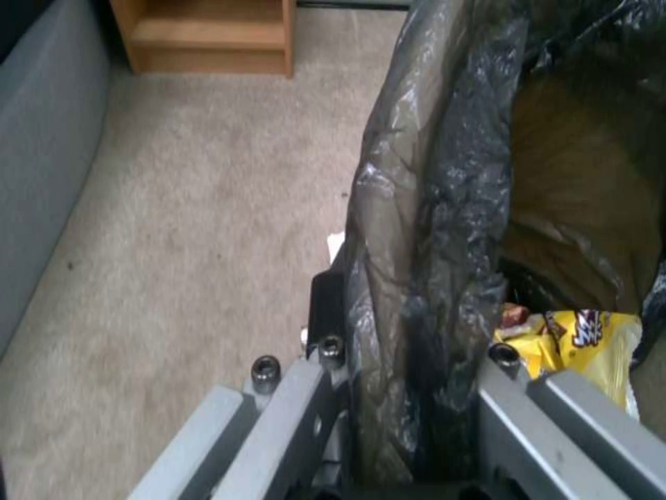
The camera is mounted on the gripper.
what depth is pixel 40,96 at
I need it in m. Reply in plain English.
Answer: The z-distance from the camera to pixel 40,96 is 0.546 m.
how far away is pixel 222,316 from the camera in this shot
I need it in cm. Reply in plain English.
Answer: The distance between the lens and pixel 222,316 is 56.5 cm.
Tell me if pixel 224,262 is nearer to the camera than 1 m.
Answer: Yes
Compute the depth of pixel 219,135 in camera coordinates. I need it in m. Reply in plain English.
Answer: The z-distance from the camera to pixel 219,135 is 0.764 m.
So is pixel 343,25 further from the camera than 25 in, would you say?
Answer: Yes
